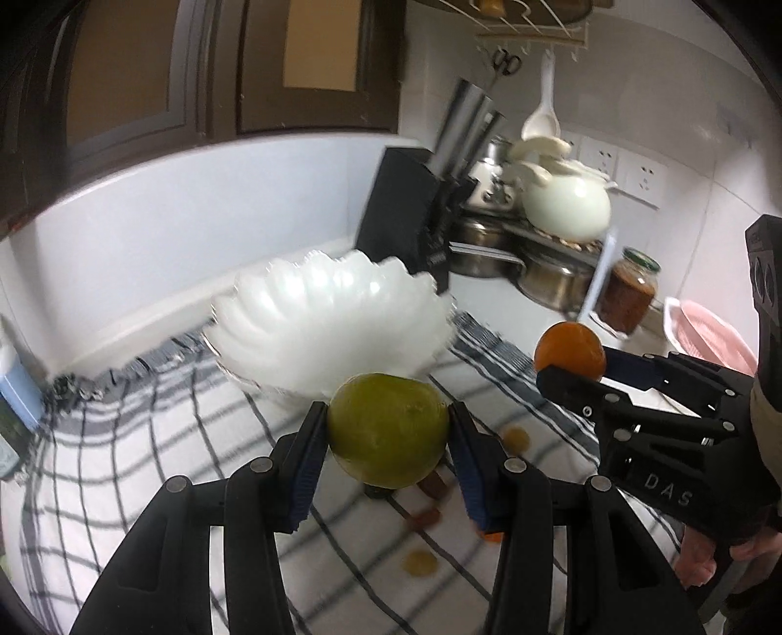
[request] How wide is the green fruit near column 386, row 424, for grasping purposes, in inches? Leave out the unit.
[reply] 1.7
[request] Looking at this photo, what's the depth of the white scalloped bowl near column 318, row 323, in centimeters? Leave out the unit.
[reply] 39.9
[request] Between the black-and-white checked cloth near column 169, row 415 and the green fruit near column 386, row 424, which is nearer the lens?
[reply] green fruit
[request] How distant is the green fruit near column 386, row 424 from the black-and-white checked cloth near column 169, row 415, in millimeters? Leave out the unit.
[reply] 298
